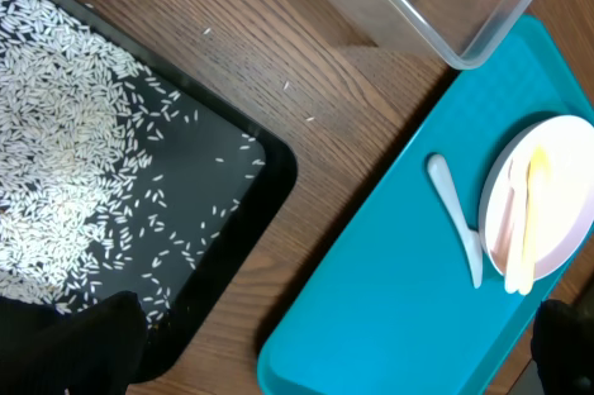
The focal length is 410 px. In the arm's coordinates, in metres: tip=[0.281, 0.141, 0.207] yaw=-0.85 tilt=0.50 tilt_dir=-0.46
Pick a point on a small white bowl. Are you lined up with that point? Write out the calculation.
Small white bowl: pixel (568, 136)
Going straight down, the gripper lands at: (197, 140)
Gap right in the picture ≈ 0.371 m
Gap up in the picture ≈ -0.025 m
Picture right, in the arm's axes = (cos(yaw), sin(yaw)) = (cos(-0.85), sin(-0.85)) = (0.660, -0.751)
Picture up, in the arm's axes = (-sin(yaw), cos(yaw)) = (0.751, 0.660)
Move = gap right * picture right + gap up * picture up = 0.371 * (0.660, -0.751) + (-0.025) * (0.751, 0.660) = (0.226, -0.295) m
Goal = tip + move = (0.281, 0.141) + (0.226, -0.295) = (0.507, -0.154) m
Distance to move = sqrt(0.226^2 + (-0.295)^2) = 0.372 m
Lined up (within 0.02 m)? 0.372 >= 0.02, so no
